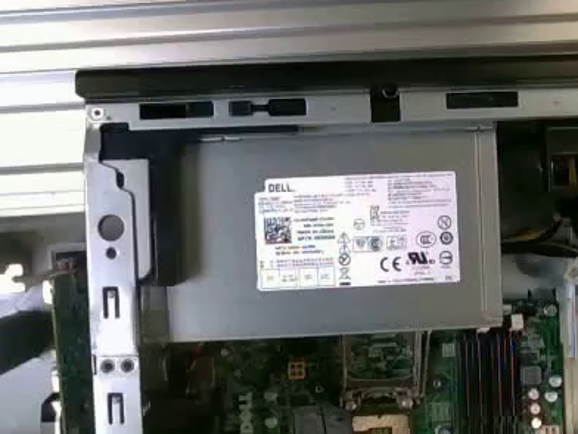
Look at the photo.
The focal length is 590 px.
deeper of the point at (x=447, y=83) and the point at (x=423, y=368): The point at (x=423, y=368).
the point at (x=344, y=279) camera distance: 222 mm.
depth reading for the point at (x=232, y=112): 212 mm.
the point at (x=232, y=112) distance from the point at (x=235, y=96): 6 mm.
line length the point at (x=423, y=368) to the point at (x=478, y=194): 167 mm.
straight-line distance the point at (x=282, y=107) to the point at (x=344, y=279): 68 mm.
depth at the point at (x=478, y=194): 225 mm.
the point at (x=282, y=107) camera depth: 214 mm.
